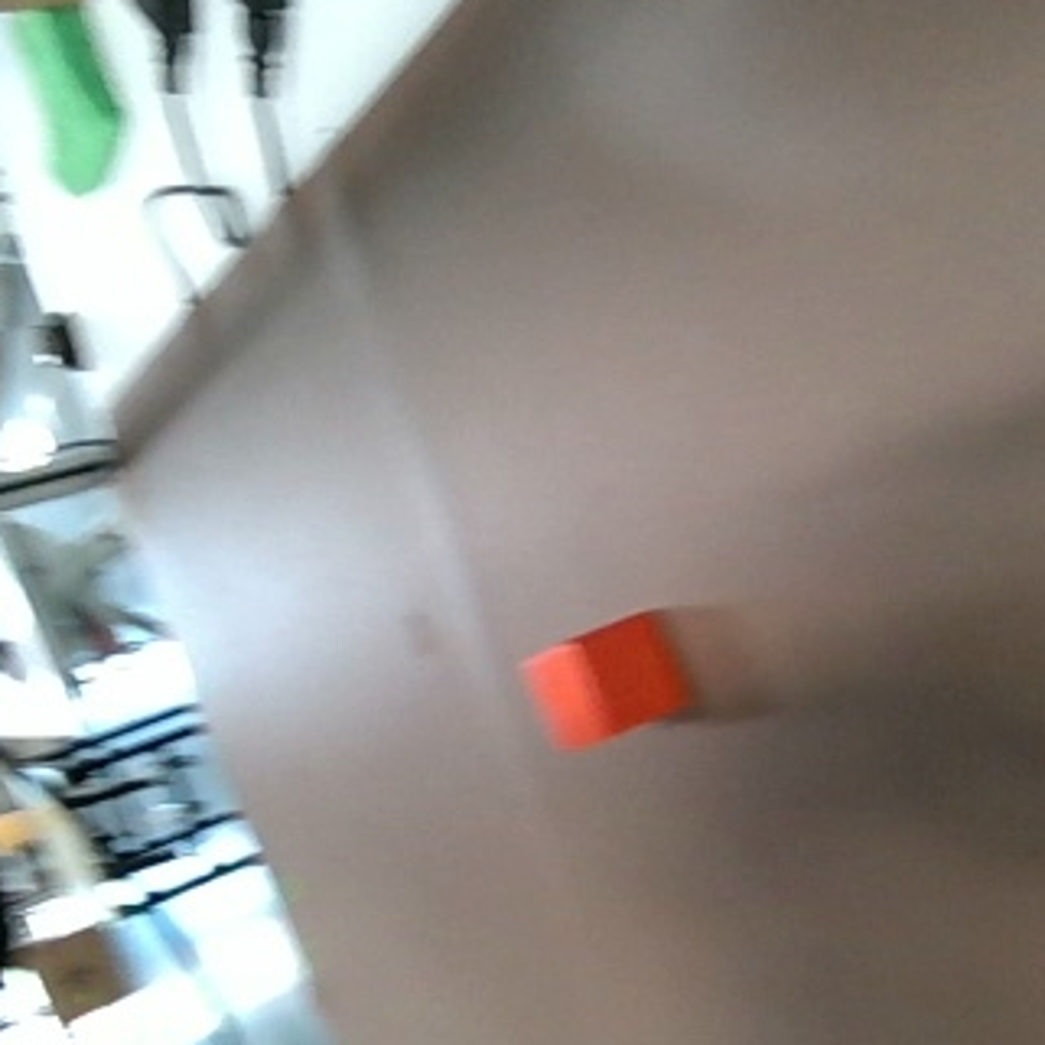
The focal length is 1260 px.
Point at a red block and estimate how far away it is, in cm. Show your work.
Location: (607, 682)
Edges: (540, 708), (677, 655)
Size in the image = √((677 - 540)² + (708 - 655)²) = 147 px
True size ≈ 7.1 cm
Depth = focal length × true size / size in the image = 1260 × 7.1 / 147 = 60.9 cm
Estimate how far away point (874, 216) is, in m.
0.413
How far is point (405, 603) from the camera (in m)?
0.828
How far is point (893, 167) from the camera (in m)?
0.400
